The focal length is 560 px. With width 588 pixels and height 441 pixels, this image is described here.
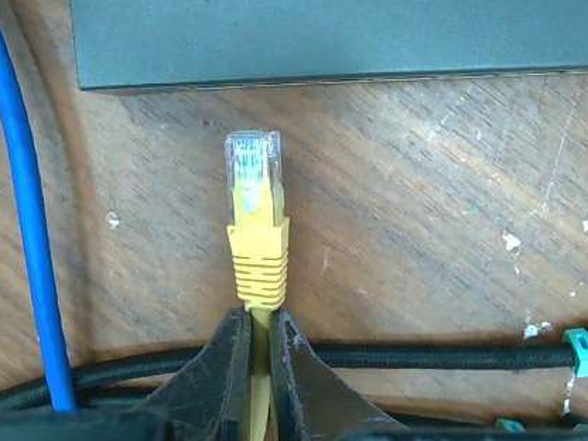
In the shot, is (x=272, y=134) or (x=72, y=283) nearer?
(x=272, y=134)

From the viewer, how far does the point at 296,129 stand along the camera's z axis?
0.144 meters

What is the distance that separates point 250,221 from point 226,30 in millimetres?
42

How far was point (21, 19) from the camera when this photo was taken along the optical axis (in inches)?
5.50

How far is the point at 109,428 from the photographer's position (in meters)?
0.033

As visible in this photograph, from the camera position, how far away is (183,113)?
0.471 feet

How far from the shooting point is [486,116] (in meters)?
0.143

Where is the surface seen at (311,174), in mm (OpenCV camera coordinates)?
(4, -12, 146)

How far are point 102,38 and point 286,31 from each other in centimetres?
3.8

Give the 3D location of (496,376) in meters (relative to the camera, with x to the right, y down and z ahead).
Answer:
(0.056, 0.043, 0.155)

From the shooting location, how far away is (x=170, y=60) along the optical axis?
0.383 ft

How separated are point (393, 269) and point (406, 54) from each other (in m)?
0.058

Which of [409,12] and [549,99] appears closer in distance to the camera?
[409,12]

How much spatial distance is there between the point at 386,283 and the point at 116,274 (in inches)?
2.91

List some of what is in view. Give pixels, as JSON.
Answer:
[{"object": "blue cable", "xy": [24, 185]}, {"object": "clear-tipped yellow plug", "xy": [255, 221]}]

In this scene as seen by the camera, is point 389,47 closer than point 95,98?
Yes

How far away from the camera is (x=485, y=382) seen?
0.509ft

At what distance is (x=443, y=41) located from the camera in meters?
0.116
